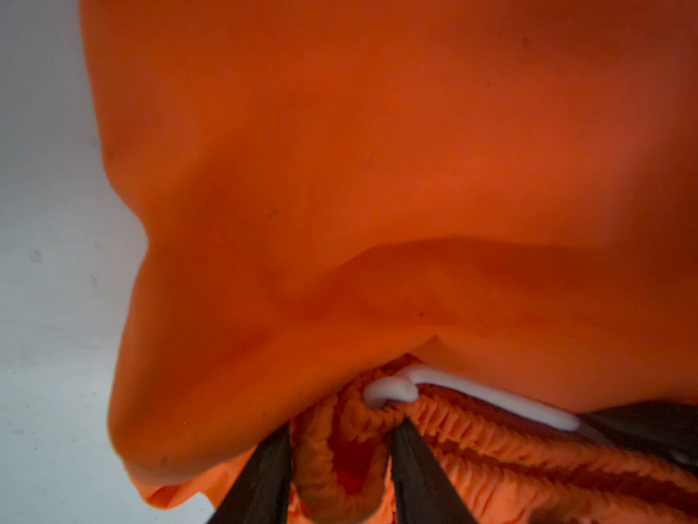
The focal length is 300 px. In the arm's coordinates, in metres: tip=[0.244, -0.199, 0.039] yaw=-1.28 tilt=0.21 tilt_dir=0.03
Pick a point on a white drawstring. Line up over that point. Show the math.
White drawstring: at (397, 387)
Spot straight below the gripper: (344, 433)
Error right in the image: about 0.015 m
Error up in the image: about 0.018 m
Image right, in the arm's axes = (cos(yaw), sin(yaw)) = (cos(-1.28), sin(-1.28)) = (0.287, -0.958)
Image up, in the arm's axes = (-sin(yaw), cos(yaw)) = (0.958, 0.287)
Move = error right * image right + error up * image up = 0.015 * (0.287, -0.958) + 0.018 * (0.958, 0.287) = (0.022, -0.009) m
Goal = tip + move = (0.244, -0.199) + (0.022, -0.009) = (0.266, -0.208) m
Distance to move = sqrt(0.022^2 + (-0.009)^2) = 0.024 m
Lined up to begin with (within 0.02 m)? 0.024 >= 0.02, so no
